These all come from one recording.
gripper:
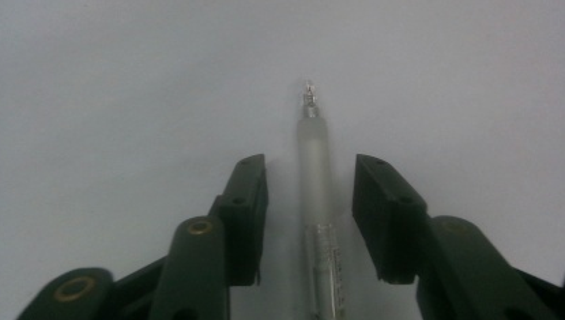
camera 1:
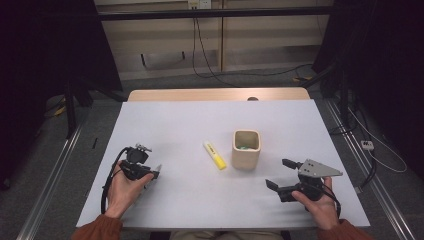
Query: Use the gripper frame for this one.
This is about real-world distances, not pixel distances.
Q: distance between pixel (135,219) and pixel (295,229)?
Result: About 0.061 m.
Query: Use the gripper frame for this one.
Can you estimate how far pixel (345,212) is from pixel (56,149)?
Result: About 0.115 m.
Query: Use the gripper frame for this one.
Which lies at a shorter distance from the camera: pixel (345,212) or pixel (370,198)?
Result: Pixel (370,198).
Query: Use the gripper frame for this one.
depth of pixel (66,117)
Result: About 0.115 m.
